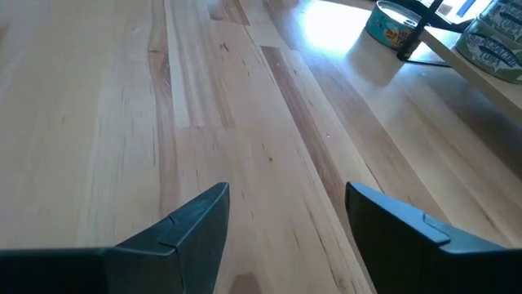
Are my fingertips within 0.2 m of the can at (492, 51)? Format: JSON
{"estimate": false}
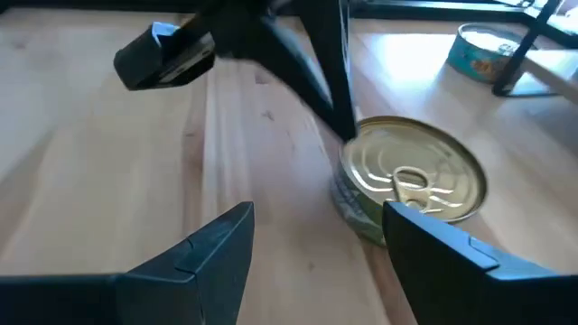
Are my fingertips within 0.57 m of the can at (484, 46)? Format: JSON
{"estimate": true}
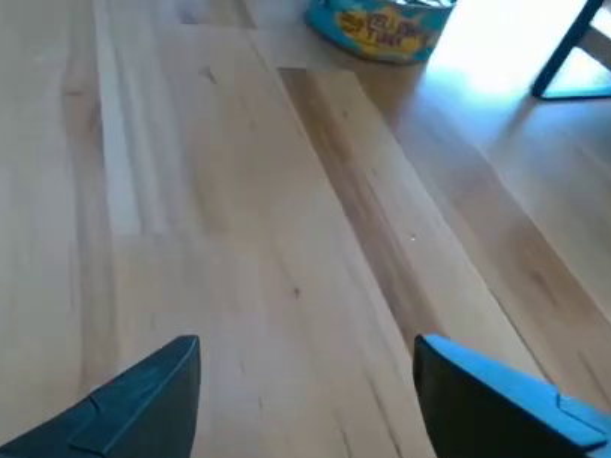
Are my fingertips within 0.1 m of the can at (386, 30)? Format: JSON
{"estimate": false}
